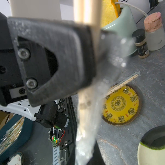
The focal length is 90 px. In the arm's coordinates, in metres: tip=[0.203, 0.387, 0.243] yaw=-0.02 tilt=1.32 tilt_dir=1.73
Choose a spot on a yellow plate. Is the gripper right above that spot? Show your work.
Yellow plate: at (121, 108)
Where the gripper would land: (137, 163)
Error right in the picture ≈ 0.001 m
Error up in the picture ≈ 0.135 m
Picture right, in the arm's axes = (cos(yaw), sin(yaw)) = (cos(-0.02), sin(-0.02)) = (1.000, -0.020)
Picture up, in the arm's axes = (-sin(yaw), cos(yaw)) = (0.020, 1.000)
Move = error right × picture right + error up × picture up = 0.001 × (1.000, -0.020) + 0.135 × (0.020, 1.000) = (0.004, 0.135) m
Target = tip + move = (0.203, 0.387) + (0.004, 0.135) = (0.207, 0.522) m
Length of the move = √(0.004² + 0.135²) = 0.135 m
Lined up (within 0.02 m)? 0.135 ≥ 0.02, so no
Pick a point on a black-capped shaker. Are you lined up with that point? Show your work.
Black-capped shaker: at (141, 42)
Where the gripper would land: (137, 163)
Error right in the picture ≈ 0.146 m
Error up in the picture ≈ 0.296 m
Picture right, in the arm's axes = (cos(yaw), sin(yaw)) = (cos(-0.02), sin(-0.02)) = (1.000, -0.020)
Picture up, in the arm's axes = (-sin(yaw), cos(yaw)) = (0.020, 1.000)
Move = error right × picture right + error up × picture up = 0.146 × (1.000, -0.020) + 0.296 × (0.020, 1.000) = (0.152, 0.293) m
Target = tip + move = (0.203, 0.387) + (0.152, 0.293) = (0.355, 0.680) m
Length of the move = √(0.152² + 0.293²) = 0.330 m
Lined up (within 0.02 m)? 0.330 ≥ 0.02, so no
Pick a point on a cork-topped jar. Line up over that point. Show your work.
Cork-topped jar: at (154, 32)
Where the gripper would land: (137, 163)
Error right in the picture ≈ 0.196 m
Error up in the picture ≈ 0.311 m
Picture right, in the arm's axes = (cos(yaw), sin(yaw)) = (cos(-0.02), sin(-0.02)) = (1.000, -0.020)
Picture up, in the arm's axes = (-sin(yaw), cos(yaw)) = (0.020, 1.000)
Move = error right × picture right + error up × picture up = 0.196 × (1.000, -0.020) + 0.311 × (0.020, 1.000) = (0.202, 0.307) m
Target = tip + move = (0.203, 0.387) + (0.202, 0.307) = (0.405, 0.694) m
Length of the move = √(0.202² + 0.307²) = 0.367 m
Lined up already (within 0.02 m)? 0.367 ≥ 0.02, so no
